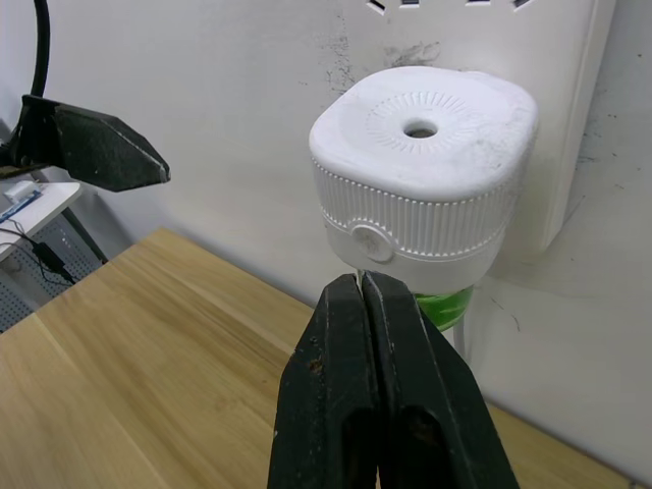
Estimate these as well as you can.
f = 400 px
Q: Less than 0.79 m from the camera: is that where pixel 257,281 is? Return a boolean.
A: True
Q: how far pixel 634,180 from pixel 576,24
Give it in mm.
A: 71 mm.
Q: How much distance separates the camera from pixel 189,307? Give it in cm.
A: 46.1 cm.
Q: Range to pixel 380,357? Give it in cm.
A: 6.6 cm.
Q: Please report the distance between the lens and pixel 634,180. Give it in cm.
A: 14.4 cm.
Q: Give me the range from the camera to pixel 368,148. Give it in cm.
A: 11.4 cm.
